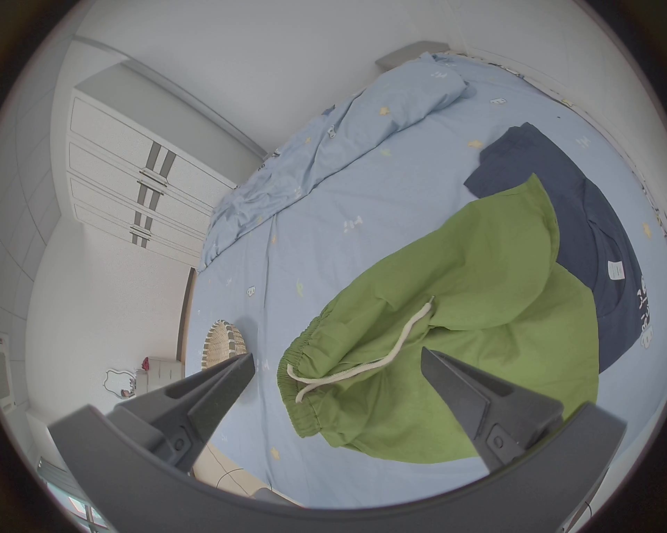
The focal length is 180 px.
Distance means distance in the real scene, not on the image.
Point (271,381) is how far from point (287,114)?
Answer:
64.8 in
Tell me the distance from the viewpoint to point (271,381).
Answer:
15.4 in
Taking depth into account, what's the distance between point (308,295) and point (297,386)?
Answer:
8.6 in
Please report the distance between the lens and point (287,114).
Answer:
43.7 in
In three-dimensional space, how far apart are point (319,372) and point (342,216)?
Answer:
13.5 in
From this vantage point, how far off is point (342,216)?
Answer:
17.1 in
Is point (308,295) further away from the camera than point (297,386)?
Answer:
yes
